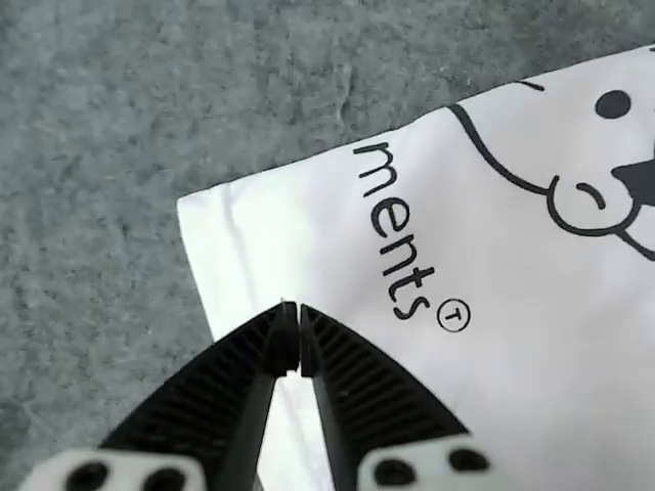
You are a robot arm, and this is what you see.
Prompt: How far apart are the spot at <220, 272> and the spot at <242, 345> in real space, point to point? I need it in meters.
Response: 0.063m.

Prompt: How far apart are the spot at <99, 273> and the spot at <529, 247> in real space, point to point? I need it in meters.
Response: 0.154m.

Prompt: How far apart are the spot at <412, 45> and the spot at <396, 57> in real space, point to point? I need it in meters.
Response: 0.007m.

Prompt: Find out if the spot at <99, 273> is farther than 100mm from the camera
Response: Yes.

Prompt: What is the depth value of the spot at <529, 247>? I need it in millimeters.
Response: 162mm.

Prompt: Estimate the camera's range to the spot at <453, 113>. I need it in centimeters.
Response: 16.5cm.

